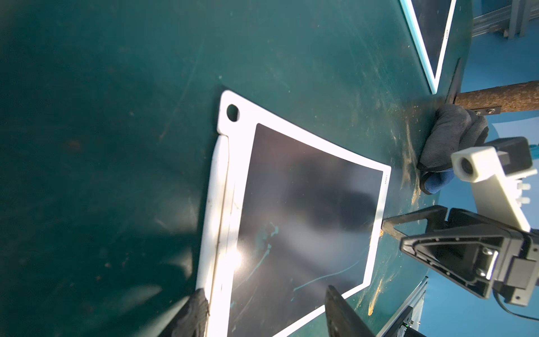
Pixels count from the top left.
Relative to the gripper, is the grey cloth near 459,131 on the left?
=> no
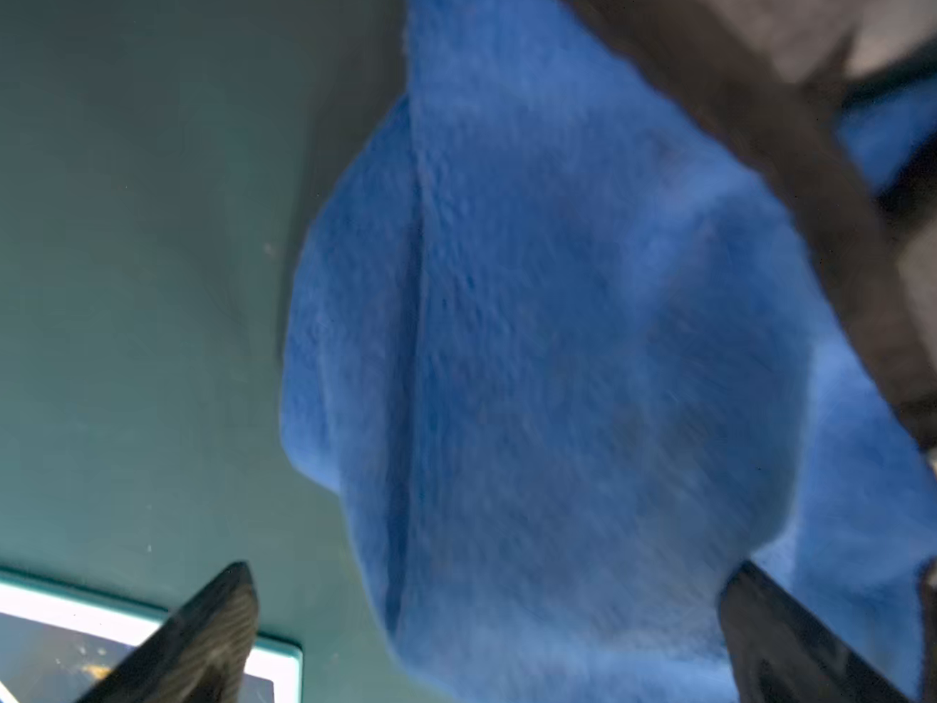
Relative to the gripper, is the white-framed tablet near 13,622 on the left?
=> yes
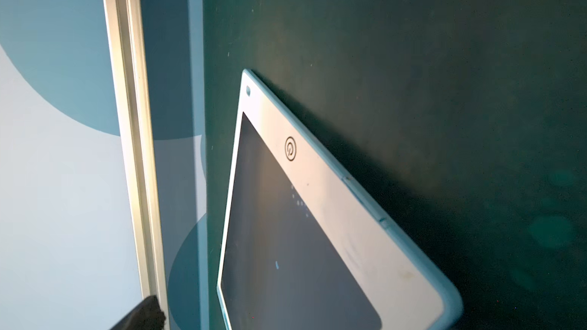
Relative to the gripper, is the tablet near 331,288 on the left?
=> no
